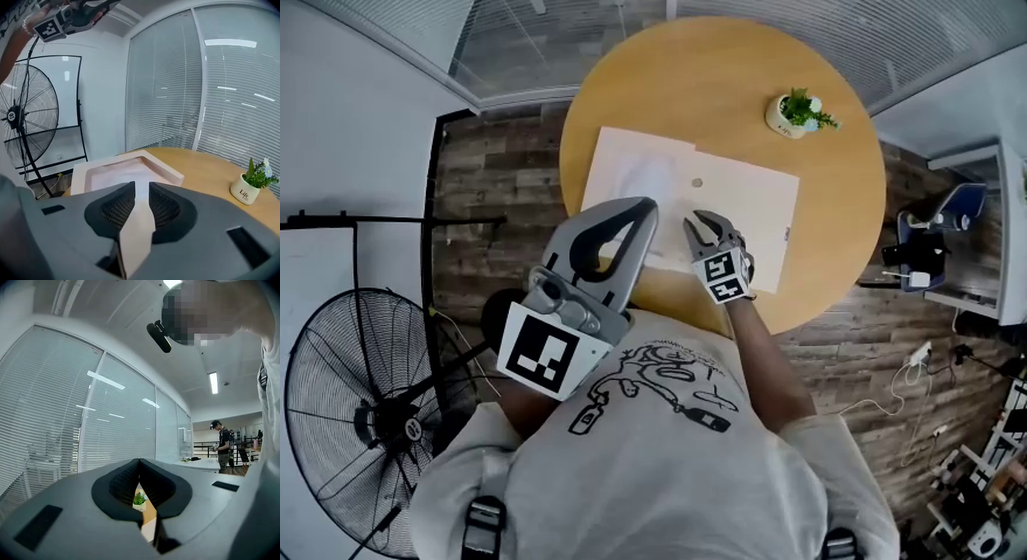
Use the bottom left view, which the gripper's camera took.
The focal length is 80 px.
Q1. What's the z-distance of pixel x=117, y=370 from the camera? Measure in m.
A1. Roughly 1.030 metres from the viewpoint.

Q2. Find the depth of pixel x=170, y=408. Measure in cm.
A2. Roughly 210.1 centimetres.

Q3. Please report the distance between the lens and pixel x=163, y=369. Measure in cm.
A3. 229.0 centimetres, roughly.

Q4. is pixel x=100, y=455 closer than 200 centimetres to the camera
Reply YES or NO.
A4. YES

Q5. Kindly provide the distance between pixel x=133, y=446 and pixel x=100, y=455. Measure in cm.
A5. ~43.9 centimetres

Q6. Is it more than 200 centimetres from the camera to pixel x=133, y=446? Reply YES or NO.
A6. NO

